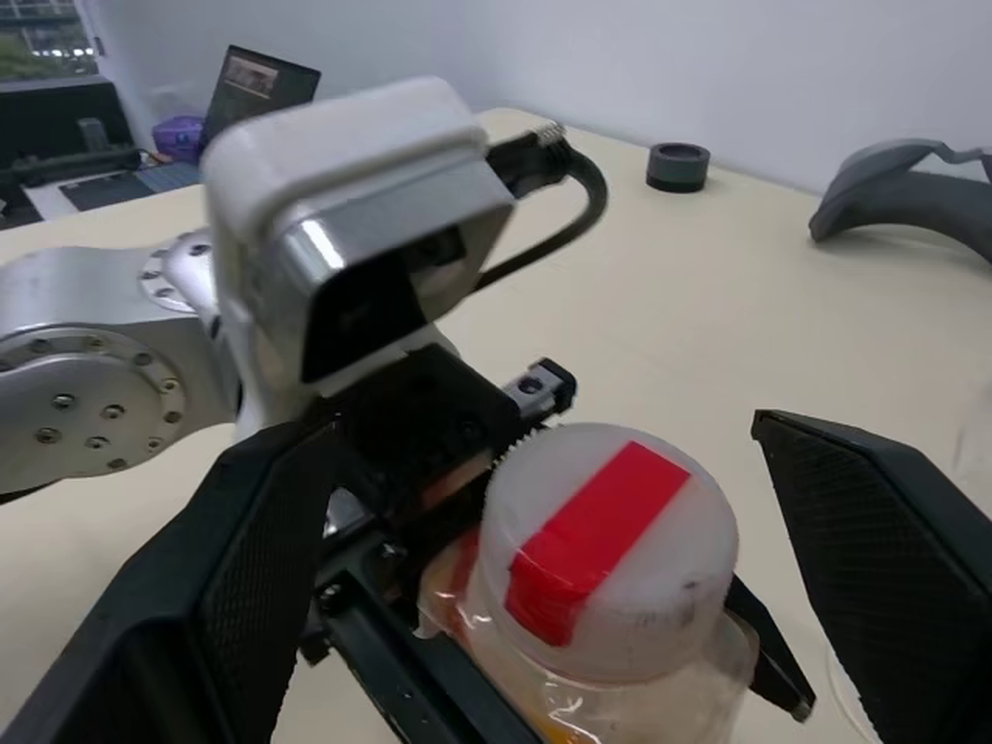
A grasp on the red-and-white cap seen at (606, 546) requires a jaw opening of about 3.8 cm.
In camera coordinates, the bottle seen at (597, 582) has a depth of 8.5 cm.
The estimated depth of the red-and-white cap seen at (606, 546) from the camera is 9.0 cm.
